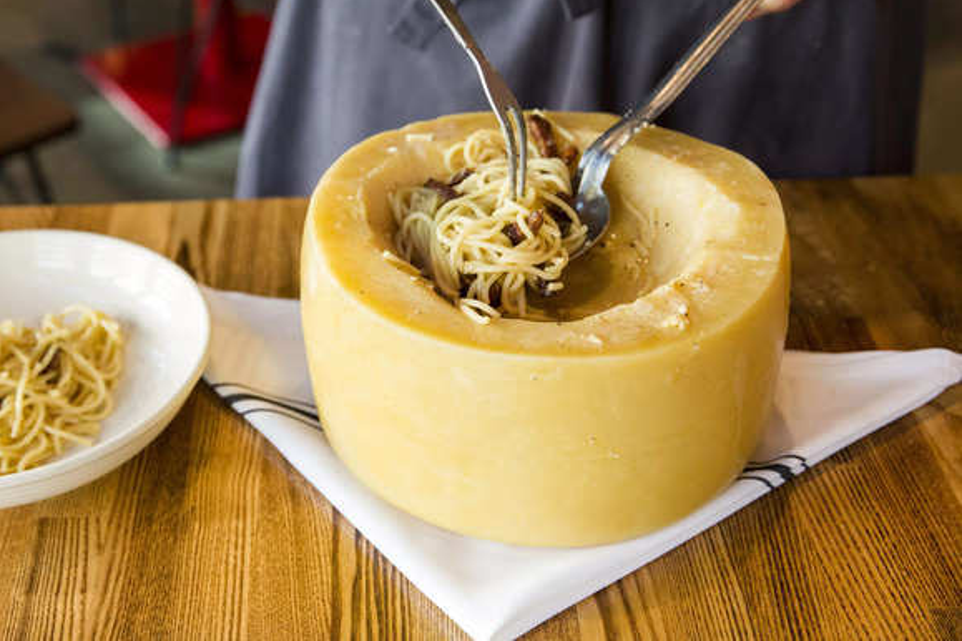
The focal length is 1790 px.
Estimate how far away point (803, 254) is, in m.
1.197
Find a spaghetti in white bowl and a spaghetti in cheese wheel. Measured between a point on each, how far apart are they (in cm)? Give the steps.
Spaghetti in white bowl: at (15, 389), depth: about 106.6 cm
Spaghetti in cheese wheel: at (494, 223), depth: about 103.6 cm
Difference across the image: about 29.9 cm
Depth difference = 106.6 - 103.6 = 3.0 cm
Total distance = sqrt(difference across the image^2 + depth difference^2) = sqrt(29.9^2 + 3.0^2) = 30.1 cm
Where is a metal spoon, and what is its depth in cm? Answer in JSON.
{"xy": [653, 110], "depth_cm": 104.0}
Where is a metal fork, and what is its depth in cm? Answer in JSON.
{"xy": [459, 32], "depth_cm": 102.0}
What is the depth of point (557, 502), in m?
0.942
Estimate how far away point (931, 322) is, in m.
1.133
